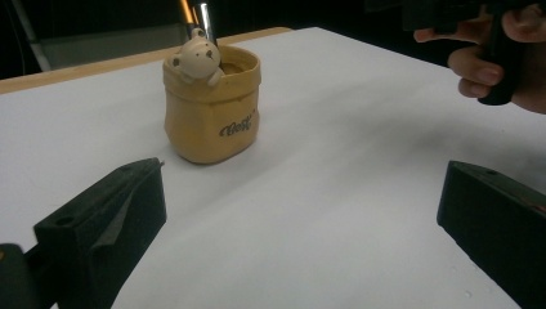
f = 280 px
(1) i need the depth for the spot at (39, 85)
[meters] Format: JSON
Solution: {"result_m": 0.369}
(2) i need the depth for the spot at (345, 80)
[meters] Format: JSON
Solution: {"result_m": 0.410}
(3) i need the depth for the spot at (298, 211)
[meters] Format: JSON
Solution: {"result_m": 0.209}
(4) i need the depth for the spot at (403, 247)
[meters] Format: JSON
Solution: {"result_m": 0.191}
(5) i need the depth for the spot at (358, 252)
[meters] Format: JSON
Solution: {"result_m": 0.185}
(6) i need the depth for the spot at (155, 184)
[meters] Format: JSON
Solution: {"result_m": 0.079}
